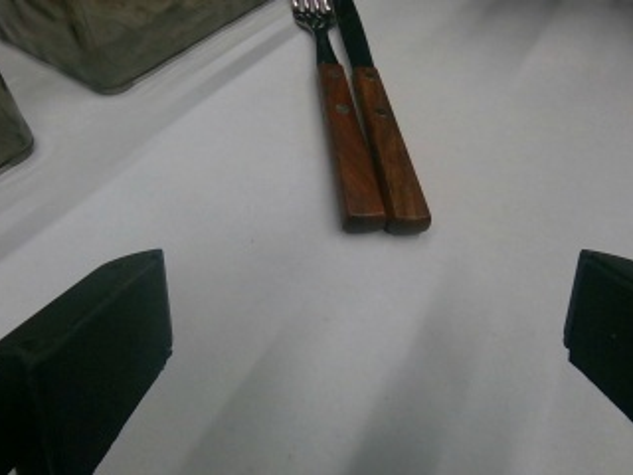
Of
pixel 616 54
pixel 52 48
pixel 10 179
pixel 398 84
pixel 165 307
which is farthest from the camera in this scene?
pixel 616 54

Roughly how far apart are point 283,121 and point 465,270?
10.3 centimetres

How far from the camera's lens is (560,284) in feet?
0.519

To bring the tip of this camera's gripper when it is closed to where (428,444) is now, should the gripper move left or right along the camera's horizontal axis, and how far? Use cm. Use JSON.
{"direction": "right", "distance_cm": 1.9}

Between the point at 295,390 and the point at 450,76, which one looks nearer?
the point at 295,390

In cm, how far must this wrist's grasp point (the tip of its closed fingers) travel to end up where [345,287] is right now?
3.7

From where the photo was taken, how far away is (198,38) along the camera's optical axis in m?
0.221

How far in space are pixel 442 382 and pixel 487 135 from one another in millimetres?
128

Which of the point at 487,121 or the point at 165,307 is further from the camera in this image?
the point at 487,121

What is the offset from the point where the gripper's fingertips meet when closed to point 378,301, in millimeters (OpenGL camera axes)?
(8, -14, -33)

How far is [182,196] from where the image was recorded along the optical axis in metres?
0.165

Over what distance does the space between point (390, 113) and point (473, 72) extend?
0.081 metres

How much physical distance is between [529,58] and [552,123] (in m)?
0.060

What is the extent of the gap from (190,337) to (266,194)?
63mm

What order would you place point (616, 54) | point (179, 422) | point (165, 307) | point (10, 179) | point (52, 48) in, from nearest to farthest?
point (165, 307) → point (179, 422) → point (10, 179) → point (52, 48) → point (616, 54)

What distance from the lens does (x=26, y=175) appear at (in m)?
0.164

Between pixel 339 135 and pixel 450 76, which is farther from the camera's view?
pixel 450 76

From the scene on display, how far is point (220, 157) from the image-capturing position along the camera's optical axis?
17.9 cm

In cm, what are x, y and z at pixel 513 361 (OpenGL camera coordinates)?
(6.4, -4.0, -13.8)

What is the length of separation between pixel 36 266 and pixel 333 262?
98mm

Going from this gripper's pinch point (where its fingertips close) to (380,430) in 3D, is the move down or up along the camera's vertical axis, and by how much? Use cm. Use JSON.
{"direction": "down", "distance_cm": 4.8}

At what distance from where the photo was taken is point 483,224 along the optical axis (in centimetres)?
17.1

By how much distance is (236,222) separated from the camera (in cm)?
16.0

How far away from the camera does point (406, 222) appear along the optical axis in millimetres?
156

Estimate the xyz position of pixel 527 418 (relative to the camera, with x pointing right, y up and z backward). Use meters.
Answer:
(0.064, -0.055, -0.128)

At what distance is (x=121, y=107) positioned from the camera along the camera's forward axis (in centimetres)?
19.1

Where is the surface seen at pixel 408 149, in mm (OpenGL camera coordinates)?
(42, 40, -193)
